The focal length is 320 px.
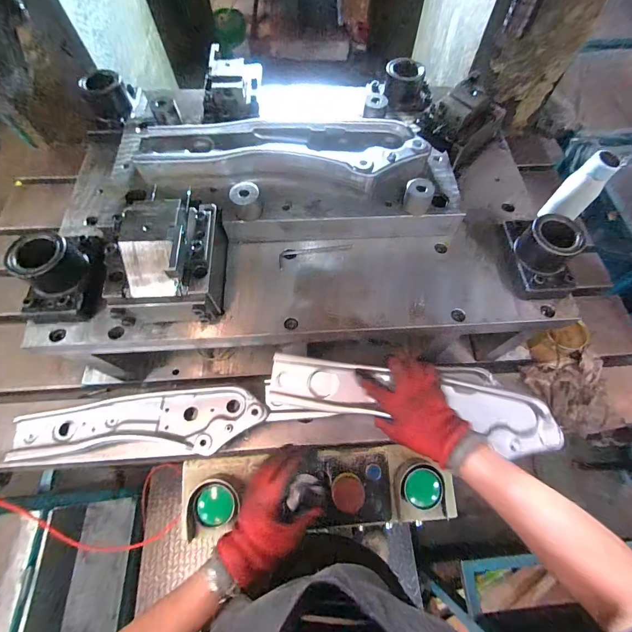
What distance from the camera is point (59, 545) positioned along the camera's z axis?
905mm

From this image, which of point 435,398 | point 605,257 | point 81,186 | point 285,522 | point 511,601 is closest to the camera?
point 285,522

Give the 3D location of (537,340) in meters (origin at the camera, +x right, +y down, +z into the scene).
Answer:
(0.446, 0.051, 0.615)

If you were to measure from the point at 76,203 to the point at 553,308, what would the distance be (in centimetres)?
76.6

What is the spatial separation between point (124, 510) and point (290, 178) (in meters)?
1.609

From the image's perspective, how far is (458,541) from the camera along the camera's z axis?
3.954 ft

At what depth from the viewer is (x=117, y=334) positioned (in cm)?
43.9

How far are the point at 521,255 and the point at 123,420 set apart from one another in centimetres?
71.8

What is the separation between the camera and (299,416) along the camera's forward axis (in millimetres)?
578

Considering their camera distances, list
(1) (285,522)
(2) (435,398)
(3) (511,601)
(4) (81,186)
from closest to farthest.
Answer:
(1) (285,522) → (2) (435,398) → (4) (81,186) → (3) (511,601)

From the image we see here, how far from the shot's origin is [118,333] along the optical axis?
439 millimetres

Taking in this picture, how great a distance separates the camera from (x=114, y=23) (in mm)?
862

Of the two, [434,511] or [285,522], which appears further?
[434,511]

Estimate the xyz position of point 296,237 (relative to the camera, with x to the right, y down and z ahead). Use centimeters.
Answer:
(-2.9, -12.2, 49.9)

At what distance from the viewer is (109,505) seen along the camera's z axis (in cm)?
138.0

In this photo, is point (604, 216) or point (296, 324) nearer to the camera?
point (296, 324)

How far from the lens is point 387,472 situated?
0.584 m

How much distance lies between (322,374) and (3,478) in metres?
0.765

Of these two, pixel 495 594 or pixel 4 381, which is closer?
pixel 4 381

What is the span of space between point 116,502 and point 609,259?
104.53 inches

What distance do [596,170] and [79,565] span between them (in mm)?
2110

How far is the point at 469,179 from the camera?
0.578 metres

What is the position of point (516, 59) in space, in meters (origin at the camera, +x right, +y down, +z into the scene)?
(0.498, -0.635, 0.784)
